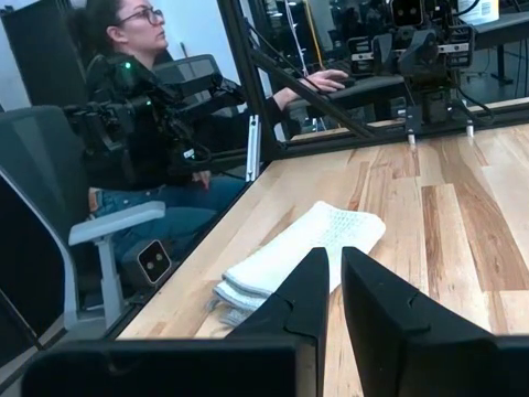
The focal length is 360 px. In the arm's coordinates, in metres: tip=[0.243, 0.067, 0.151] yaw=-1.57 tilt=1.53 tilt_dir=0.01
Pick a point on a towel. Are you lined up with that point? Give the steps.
Towel: at (309, 238)
Spot straight below the gripper: below the picture
Error right in the picture ≈ -0.039 m
Error up in the picture ≈ 0.296 m
Picture right, in the arm's axes = (cos(yaw), sin(yaw)) = (cos(-1.57), sin(-1.57)) = (0.001, -1.000)
Picture up, in the arm's axes = (-sin(yaw), cos(yaw)) = (1.000, 0.001)
Move = error right · picture right + error up · picture up = -0.039 · (0.001, -1.000) + 0.296 · (1.000, 0.001) = (0.296, 0.039) m
New position = tip + move = (0.243, 0.067) + (0.296, 0.039) = (0.539, 0.106) m
Distance to move = √(0.296² + 0.039²) = 0.299 m
Lined up (within 0.02 m)? 0.299 ≥ 0.02, so no
